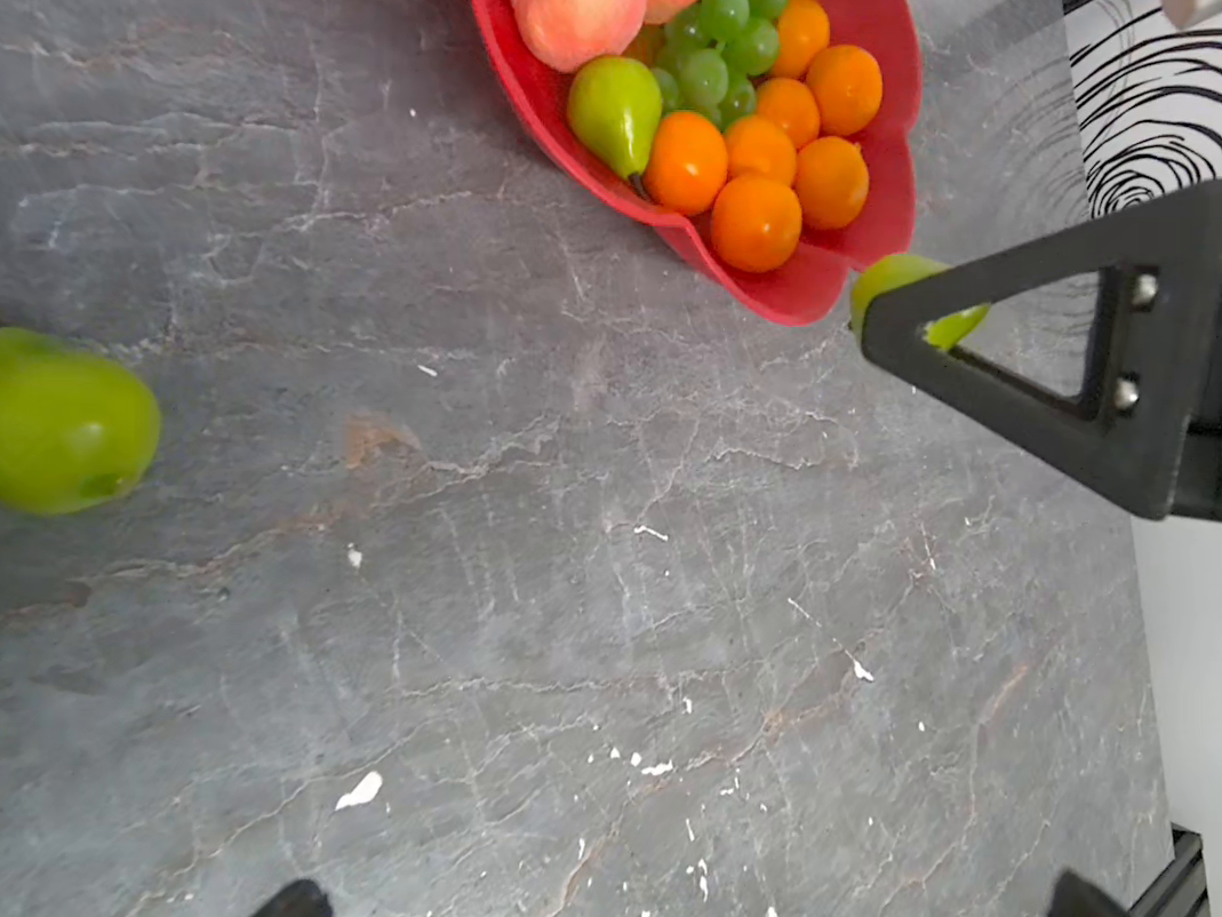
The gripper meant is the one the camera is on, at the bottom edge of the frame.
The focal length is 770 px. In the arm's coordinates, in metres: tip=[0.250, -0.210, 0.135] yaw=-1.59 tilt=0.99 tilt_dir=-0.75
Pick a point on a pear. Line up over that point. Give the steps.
Pear: at (899, 277)
Spot straight below the gripper: (311, 780)
Offset right in the picture ≈ 0.103 m
Offset up in the picture ≈ 0.120 m
Picture right, in the arm's axes = (cos(yaw), sin(yaw)) = (cos(-1.59), sin(-1.59)) = (-0.019, -1.000)
Picture up, in the arm's axes = (-sin(yaw), cos(yaw)) = (1.000, -0.019)
Move = offset right × picture right + offset up × picture up = 0.103 × (-0.019, -1.000) + 0.120 × (1.000, -0.019) = (0.118, -0.105) m
Target = tip + move = (0.250, -0.210) + (0.118, -0.105) = (0.368, -0.315) m
Length of the move = √(0.118² + (-0.105)²) = 0.158 m
Lined up before the move (within 0.02 m)? 0.158 ≥ 0.02, so no
